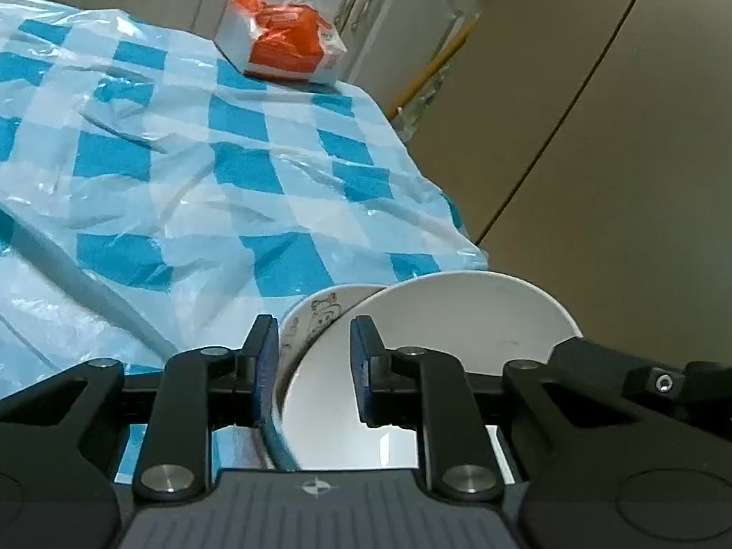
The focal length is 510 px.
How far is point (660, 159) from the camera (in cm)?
54.3
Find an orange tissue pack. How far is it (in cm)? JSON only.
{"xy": [282, 39], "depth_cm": 46.9}
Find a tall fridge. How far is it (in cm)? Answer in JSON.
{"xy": [698, 42], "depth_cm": 49.7}
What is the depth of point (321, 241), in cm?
31.5
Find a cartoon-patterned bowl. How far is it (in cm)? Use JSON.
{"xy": [323, 313], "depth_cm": 17.2}
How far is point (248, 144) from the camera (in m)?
0.373
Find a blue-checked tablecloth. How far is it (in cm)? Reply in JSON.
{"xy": [157, 153], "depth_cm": 31.5}
